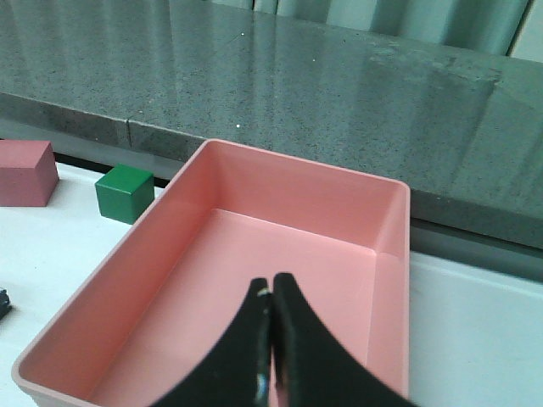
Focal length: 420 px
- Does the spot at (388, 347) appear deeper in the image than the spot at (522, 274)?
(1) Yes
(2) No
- (2) No
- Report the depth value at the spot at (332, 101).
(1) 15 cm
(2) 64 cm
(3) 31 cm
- (2) 64 cm
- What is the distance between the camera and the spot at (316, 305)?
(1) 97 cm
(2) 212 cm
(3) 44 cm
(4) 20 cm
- (3) 44 cm
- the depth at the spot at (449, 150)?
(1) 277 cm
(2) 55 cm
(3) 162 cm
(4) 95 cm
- (2) 55 cm
